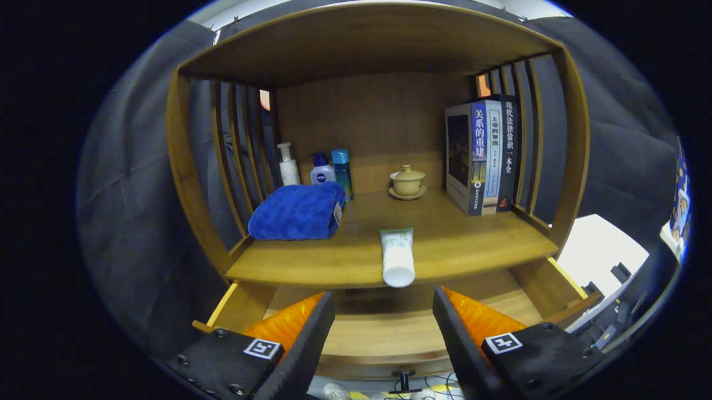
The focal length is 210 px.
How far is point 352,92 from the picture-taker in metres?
0.518

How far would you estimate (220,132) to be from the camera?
33.1 cm

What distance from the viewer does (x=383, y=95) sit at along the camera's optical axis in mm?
513

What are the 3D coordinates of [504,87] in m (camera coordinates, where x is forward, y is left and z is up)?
(0.313, -0.309, 0.295)

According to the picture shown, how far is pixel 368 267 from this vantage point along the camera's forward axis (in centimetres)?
28.3

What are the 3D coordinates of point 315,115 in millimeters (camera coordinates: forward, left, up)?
(551, 121, 275)

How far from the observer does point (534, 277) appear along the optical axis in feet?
0.805

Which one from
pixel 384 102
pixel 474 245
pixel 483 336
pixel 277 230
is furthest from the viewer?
pixel 384 102

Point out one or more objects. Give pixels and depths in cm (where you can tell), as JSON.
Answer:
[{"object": "countertop", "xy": [474, 241], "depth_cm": 29.6}, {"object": "open drawer", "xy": [383, 332], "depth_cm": 27.9}, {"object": "drawer knob", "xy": [402, 378]}]

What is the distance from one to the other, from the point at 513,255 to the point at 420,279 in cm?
15.0

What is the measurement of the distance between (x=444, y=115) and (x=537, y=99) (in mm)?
294

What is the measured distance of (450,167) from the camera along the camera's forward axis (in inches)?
19.15

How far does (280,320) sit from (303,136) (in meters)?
0.566

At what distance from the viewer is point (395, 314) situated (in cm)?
31.4

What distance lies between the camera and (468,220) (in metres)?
0.367

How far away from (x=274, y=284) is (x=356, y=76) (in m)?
0.586

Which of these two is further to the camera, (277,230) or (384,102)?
(384,102)
